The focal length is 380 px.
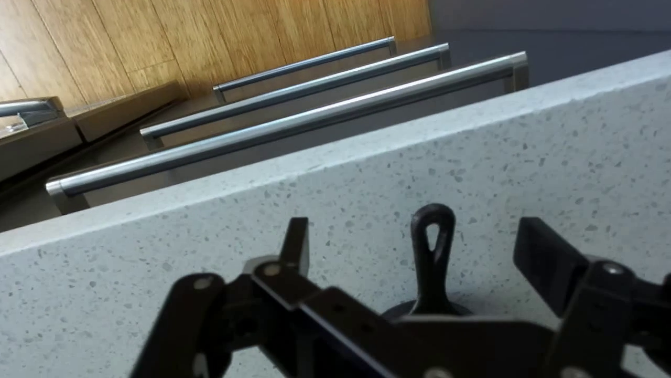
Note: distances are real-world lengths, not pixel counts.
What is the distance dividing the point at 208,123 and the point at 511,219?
1.161ft

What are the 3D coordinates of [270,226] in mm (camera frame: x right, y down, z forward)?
(-36, 19, 201)

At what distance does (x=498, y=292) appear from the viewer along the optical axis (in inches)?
9.01

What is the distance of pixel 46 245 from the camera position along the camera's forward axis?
19.7 cm

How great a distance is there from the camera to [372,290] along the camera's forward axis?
0.723 ft

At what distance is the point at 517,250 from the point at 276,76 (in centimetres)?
69.6

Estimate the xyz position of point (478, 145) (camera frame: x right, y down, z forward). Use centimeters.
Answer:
(7.0, -2.3, 19.2)

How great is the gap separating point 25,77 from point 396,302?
1.256m

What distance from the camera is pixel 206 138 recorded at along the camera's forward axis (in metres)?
0.266

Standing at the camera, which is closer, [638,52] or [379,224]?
[379,224]

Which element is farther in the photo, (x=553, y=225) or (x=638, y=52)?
(x=638, y=52)

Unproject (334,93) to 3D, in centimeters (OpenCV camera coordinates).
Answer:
(-0.6, -11.2, 44.2)

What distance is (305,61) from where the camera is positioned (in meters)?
0.772

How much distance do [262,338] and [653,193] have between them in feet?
0.727

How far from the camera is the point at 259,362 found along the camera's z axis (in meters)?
0.235

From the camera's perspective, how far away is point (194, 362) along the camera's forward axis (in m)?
0.080

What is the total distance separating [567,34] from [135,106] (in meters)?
0.763

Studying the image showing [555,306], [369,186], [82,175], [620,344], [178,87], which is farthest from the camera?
[178,87]

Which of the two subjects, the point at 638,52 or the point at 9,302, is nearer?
the point at 9,302

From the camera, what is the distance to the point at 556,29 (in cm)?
52.3

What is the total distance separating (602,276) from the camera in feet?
0.365

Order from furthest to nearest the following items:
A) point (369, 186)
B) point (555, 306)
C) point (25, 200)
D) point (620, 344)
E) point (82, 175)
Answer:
point (25, 200)
point (82, 175)
point (369, 186)
point (555, 306)
point (620, 344)
